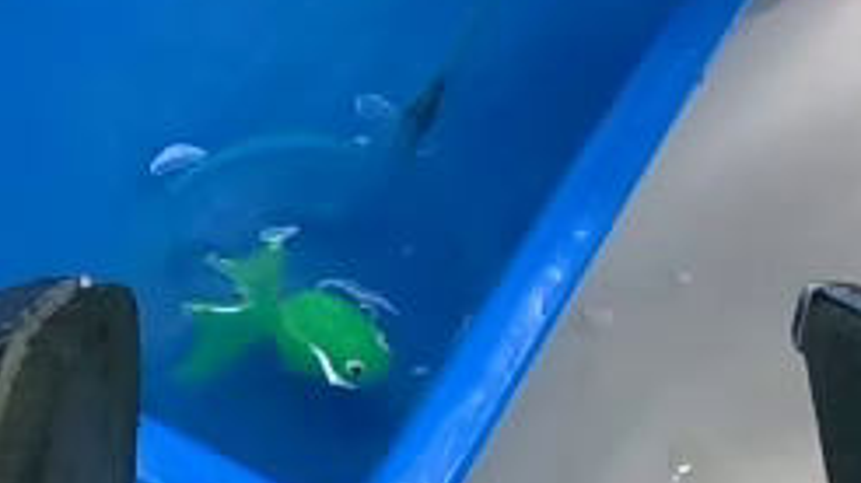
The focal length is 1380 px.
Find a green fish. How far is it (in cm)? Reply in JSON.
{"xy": [330, 344], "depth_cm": 23.2}
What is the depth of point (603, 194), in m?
0.188
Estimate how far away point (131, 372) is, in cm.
9.4
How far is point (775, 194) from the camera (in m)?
0.292
